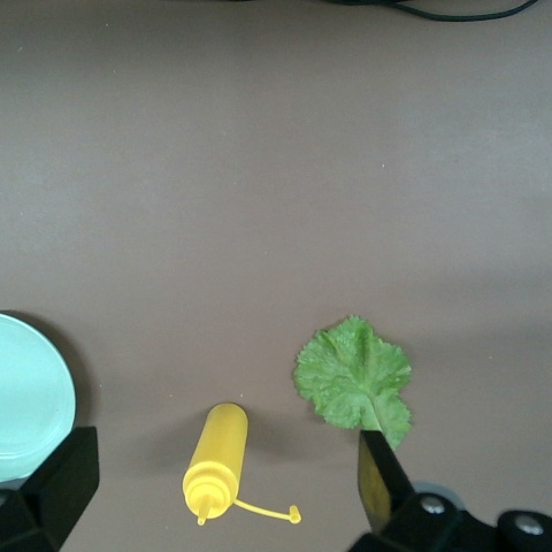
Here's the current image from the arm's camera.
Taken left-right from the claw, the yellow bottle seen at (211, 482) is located 3 centimeters to the left.
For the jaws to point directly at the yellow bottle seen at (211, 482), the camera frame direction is down.
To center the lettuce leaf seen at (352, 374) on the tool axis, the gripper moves 11 centimeters to the right and 8 centimeters down.
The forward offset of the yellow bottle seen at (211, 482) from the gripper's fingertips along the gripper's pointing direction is 19 centimeters.
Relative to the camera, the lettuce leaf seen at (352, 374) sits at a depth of 49 centimeters.
